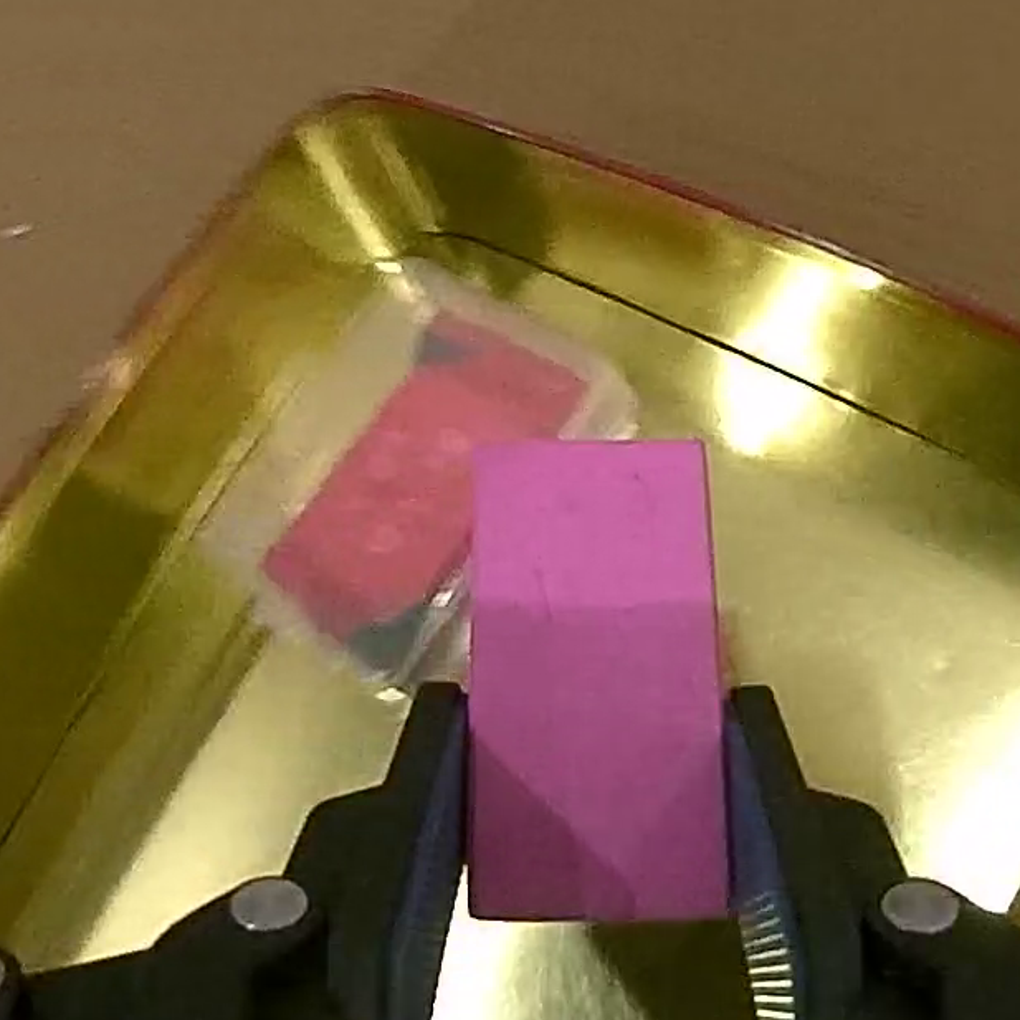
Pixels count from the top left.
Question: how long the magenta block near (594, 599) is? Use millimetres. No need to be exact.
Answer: 60 mm

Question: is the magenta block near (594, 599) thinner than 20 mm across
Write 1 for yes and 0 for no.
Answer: 0

